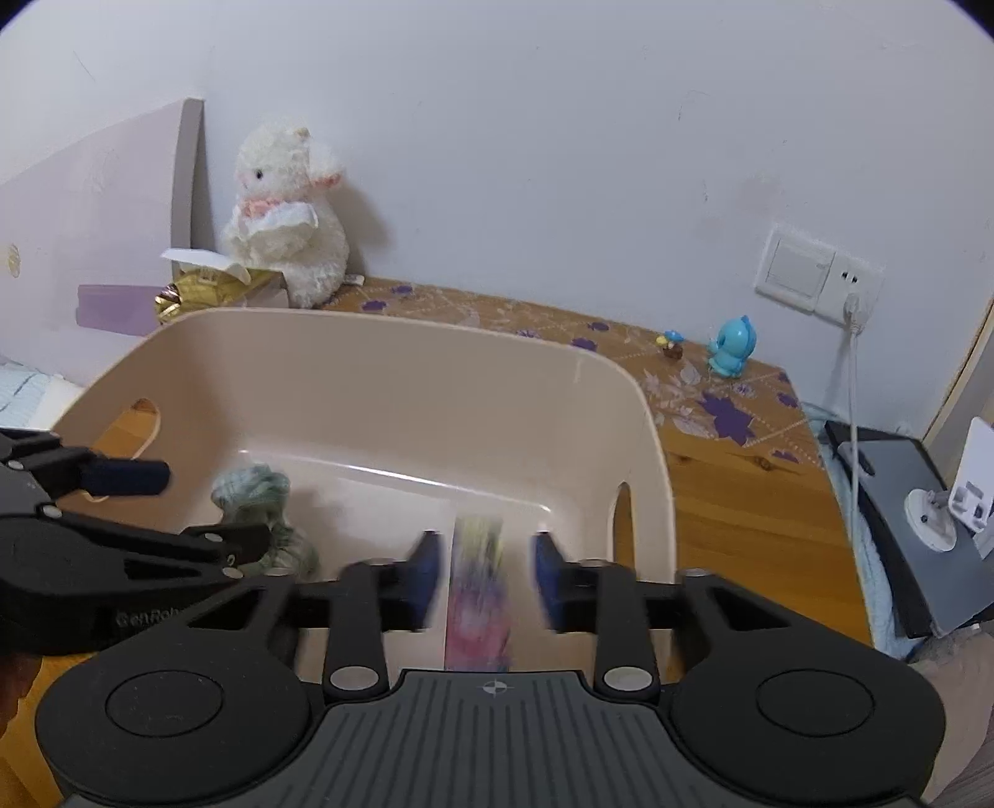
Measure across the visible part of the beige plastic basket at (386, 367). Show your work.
Actual size ≈ 15.7 cm
Edges: (341, 567), (429, 321)
Size in pixels = √((429 − 341)² + (567 − 321)²) = 261 px
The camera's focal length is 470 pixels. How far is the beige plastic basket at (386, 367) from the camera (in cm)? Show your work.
Depth = focal length × actual size ÷ size in pixels = 470 × 15.7 ÷ 261 = 28.3 cm
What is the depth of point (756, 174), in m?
0.41
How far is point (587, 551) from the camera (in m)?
0.27
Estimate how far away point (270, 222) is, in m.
0.44
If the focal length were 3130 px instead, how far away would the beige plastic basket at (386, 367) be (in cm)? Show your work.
Depth = focal length × actual size ÷ size in pixels = 3130 × 15.7 ÷ 261 = 188.3 cm
